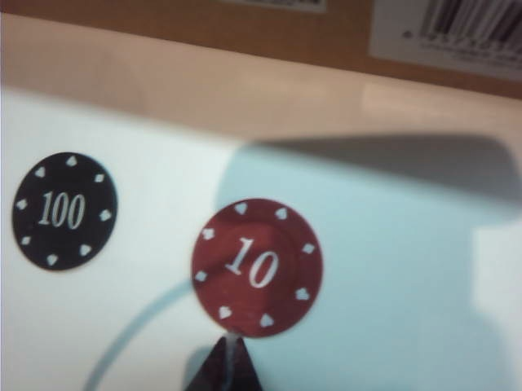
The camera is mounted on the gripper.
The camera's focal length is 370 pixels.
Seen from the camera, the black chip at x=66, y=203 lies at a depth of 0.12 m.
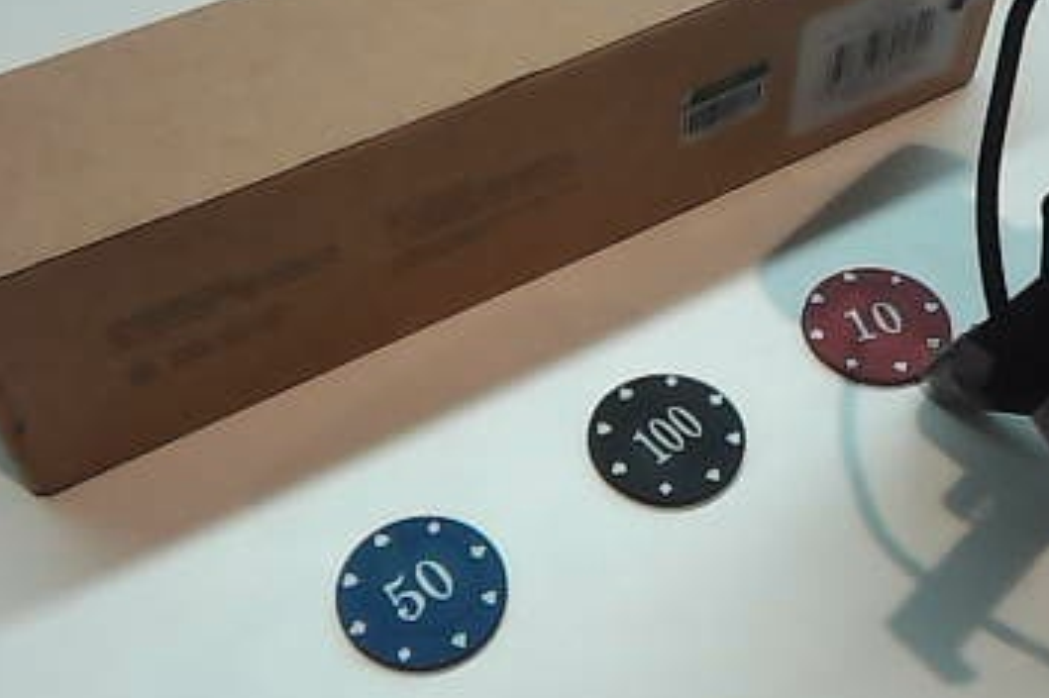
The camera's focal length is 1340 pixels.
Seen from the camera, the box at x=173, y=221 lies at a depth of 0.28 m.
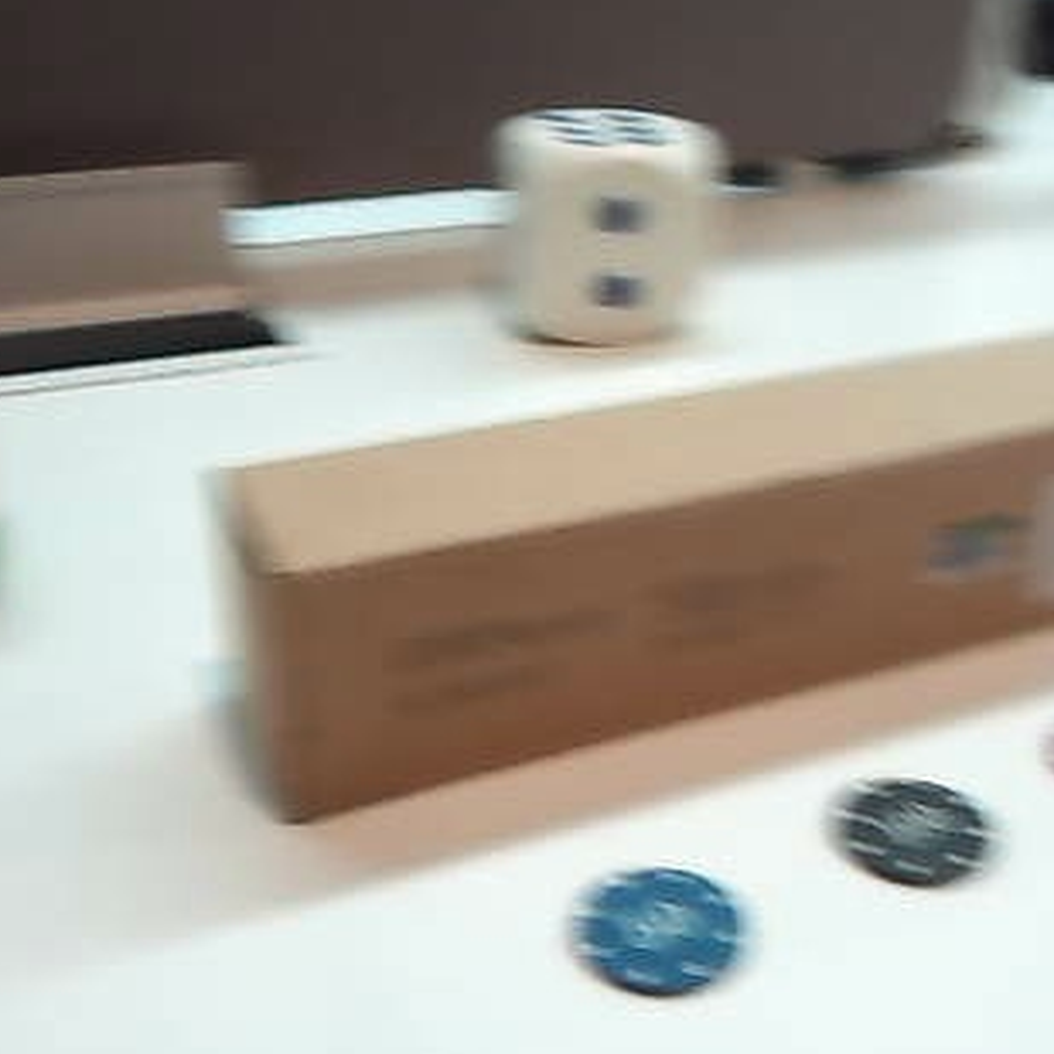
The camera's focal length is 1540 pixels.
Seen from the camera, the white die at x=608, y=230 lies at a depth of 0.63 m.
